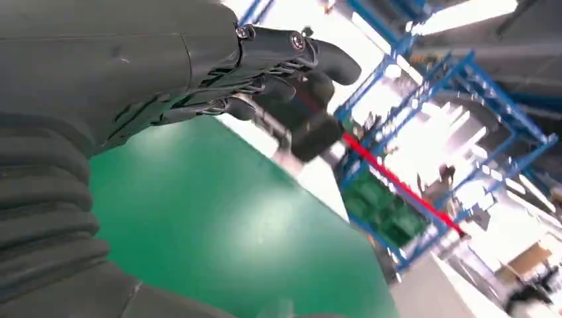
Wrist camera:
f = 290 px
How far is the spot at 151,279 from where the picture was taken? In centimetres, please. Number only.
31.6

